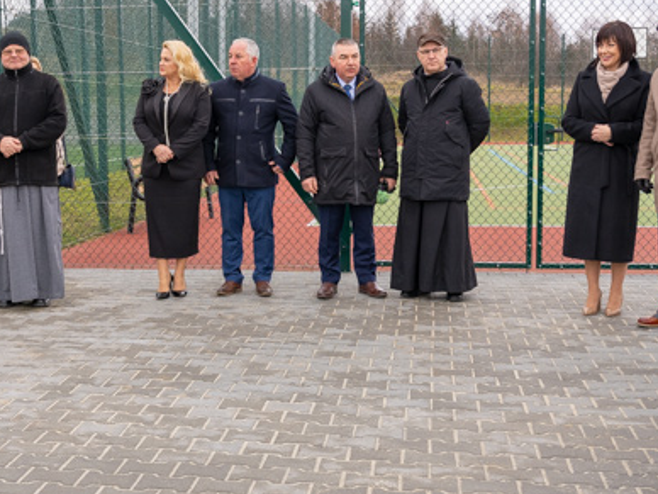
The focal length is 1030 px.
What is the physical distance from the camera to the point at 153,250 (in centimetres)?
778

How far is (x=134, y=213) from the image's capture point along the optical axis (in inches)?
457

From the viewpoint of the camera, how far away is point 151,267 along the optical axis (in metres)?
9.51

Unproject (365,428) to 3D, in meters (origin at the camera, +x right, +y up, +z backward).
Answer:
(0.16, -0.81, -4.65)

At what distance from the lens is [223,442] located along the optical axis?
4413mm

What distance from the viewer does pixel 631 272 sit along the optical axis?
9.09 m

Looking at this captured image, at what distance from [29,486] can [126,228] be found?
7897 millimetres

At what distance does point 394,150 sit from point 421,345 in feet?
7.08

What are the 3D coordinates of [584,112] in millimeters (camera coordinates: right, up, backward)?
(1782, 943, -7317)

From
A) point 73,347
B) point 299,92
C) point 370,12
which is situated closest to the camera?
point 73,347

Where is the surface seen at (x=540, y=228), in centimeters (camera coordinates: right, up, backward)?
(181, 16, -899)

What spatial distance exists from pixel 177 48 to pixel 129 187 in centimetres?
391

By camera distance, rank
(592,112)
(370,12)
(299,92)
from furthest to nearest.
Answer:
(299,92) > (370,12) > (592,112)

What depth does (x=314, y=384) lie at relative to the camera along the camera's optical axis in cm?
539

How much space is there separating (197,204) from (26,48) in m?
1.72

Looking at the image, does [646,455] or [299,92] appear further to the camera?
[299,92]

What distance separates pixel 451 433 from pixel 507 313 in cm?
284

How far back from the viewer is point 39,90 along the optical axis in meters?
7.33

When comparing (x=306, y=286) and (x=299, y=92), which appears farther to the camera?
(x=299, y=92)

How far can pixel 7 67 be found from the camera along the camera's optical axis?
286 inches

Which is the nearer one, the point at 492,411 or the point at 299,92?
the point at 492,411

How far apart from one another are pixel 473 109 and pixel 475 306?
146 centimetres

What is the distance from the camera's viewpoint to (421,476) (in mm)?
4062
